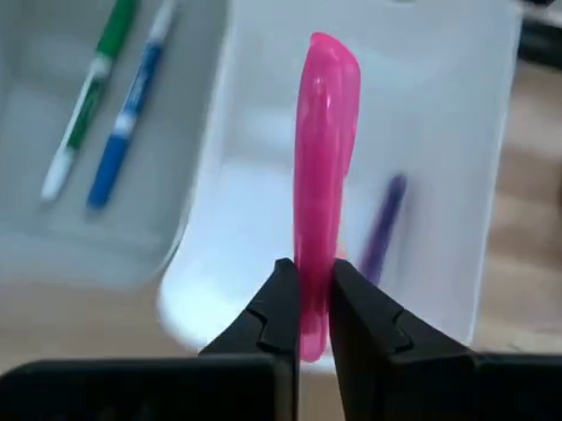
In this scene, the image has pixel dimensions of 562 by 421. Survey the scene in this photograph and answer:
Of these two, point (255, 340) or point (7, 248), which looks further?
point (7, 248)

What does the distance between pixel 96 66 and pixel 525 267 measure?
1.032 feet

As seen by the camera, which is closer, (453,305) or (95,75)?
(95,75)

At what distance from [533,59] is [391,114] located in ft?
0.377

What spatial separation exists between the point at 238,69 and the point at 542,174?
226 mm

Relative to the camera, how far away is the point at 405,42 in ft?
0.750

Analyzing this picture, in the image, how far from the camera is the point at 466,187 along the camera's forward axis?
0.262 m

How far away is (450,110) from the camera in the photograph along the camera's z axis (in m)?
0.249

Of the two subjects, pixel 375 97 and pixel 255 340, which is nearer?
pixel 255 340

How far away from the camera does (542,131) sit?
0.273 metres

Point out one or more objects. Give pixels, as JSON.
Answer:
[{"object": "pink marker", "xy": [324, 164]}]

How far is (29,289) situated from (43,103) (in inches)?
4.51

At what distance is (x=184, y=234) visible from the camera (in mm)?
234

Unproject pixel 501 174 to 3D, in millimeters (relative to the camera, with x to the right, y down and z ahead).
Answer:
(157, -25, 269)

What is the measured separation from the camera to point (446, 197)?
26.0cm

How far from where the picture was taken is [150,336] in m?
0.235

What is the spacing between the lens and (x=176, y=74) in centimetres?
24.4

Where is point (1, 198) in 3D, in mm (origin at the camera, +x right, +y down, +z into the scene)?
(-169, -7, 228)
